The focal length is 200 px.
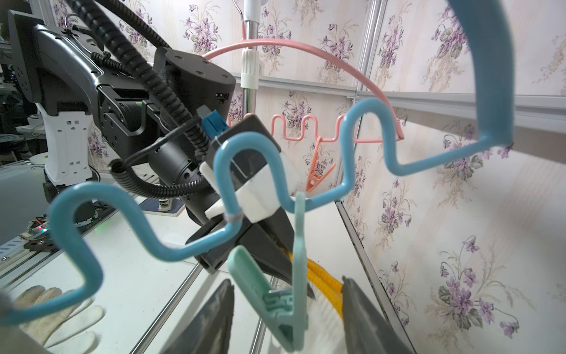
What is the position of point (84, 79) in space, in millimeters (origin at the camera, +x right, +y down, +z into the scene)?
(-247, -111, 244)

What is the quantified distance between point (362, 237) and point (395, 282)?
17.4cm

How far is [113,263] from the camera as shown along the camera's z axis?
43.3 cm

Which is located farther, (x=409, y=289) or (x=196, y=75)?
(x=409, y=289)

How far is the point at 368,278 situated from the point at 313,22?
2.391 feet

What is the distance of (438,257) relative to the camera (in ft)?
1.17

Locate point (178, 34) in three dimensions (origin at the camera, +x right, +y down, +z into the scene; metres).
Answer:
(-0.358, -0.441, 0.663)

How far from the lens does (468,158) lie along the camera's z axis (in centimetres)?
32.5

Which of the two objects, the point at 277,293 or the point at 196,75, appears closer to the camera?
the point at 277,293

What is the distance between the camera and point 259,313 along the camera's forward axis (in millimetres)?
103

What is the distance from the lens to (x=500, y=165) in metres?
0.28

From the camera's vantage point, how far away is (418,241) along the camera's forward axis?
0.41 meters

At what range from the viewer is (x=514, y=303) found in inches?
9.79

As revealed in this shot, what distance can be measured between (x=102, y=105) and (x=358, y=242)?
2.024ft

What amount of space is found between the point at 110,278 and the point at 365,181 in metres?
0.69

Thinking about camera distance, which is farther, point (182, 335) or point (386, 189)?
point (386, 189)

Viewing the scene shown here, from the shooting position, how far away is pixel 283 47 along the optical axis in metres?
0.68
